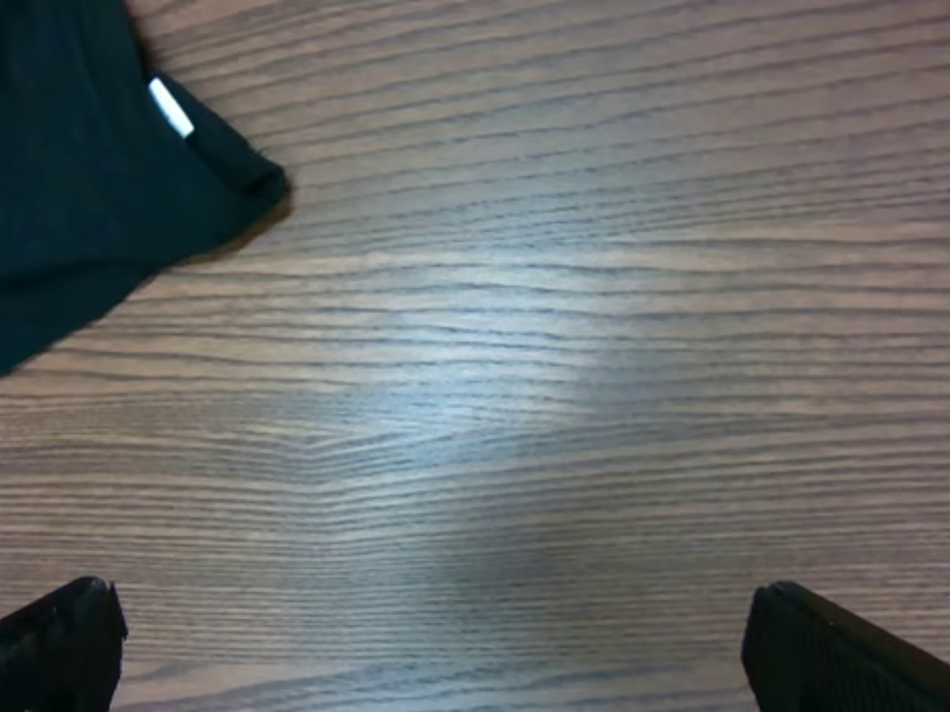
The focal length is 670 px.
If the gripper moves 10 cm in the direction it points, is it still short of the small white tag at <170, 106>, or not?
Answer:
yes
L/R offset to the small white tag at <170, 106> from the tips?
Answer:
11.0 cm left
up or down in the cam view to aim at the small white tag at <170, 106>
Answer:
up
